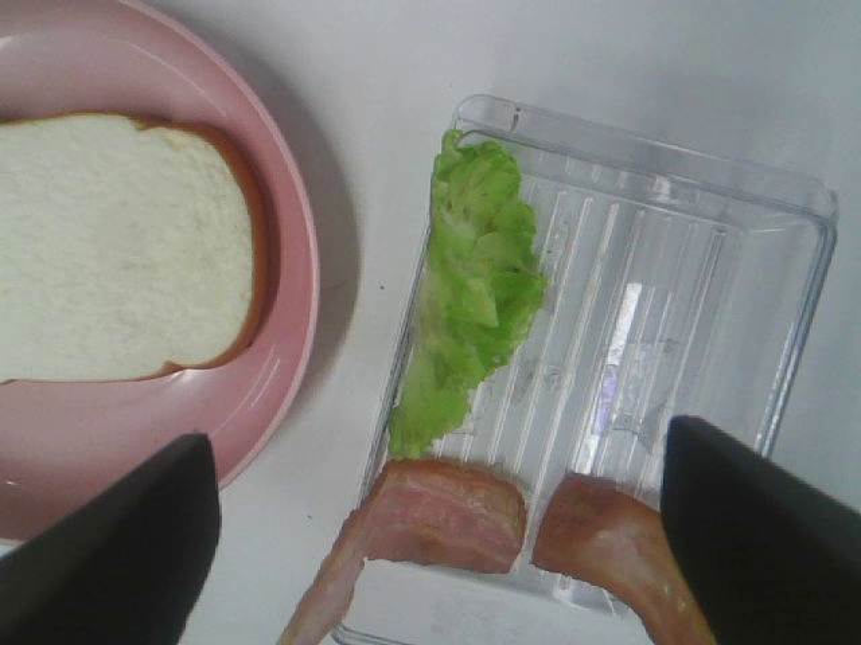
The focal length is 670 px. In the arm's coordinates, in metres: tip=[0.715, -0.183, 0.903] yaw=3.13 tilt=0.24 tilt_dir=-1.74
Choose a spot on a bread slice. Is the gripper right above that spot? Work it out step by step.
Bread slice: pixel (132, 262)
Where the gripper would land: (412, 357)
Gap right in the image ≈ -0.101 m
Gap up in the image ≈ 0.027 m
Image right, in the arm's axes = (cos(yaw), sin(yaw)) = (cos(3.13), sin(3.13)) = (-1.000, 0.012)
Image up, in the arm's axes = (-sin(yaw), cos(yaw)) = (-0.012, -1.000)
Move = gap right · image right + gap up · image up = -0.101 · (-1.000, 0.012) + 0.027 · (-0.012, -1.000) = (0.101, -0.028) m
New position = tip + move = (0.715, -0.183) + (0.101, -0.028) = (0.816, -0.211) m
Length of the move = √(0.101² + (-0.028)²) = 0.105 m
Lined up (within 0.02 m)? 0.105 ≥ 0.02, so no
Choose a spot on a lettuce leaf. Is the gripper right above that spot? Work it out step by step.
Lettuce leaf: pixel (482, 285)
Where the gripper would land: (412, 357)
Gap right in the image ≈ 0.018 m
Gap up in the image ≈ 0.026 m
Image right, in the arm's axes = (cos(yaw), sin(yaw)) = (cos(3.13), sin(3.13)) = (-1.000, 0.012)
Image up, in the arm's axes = (-sin(yaw), cos(yaw)) = (-0.012, -1.000)
Move = gap right · image right + gap up · image up = 0.018 · (-1.000, 0.012) + 0.026 · (-0.012, -1.000) = (-0.018, -0.026) m
New position = tip + move = (0.715, -0.183) + (-0.018, -0.026) = (0.697, -0.209) m
Length of the move = √((-0.018)² + (-0.026)²) = 0.032 m
Lined up (within 0.02 m)? 0.032 ≥ 0.02, so no
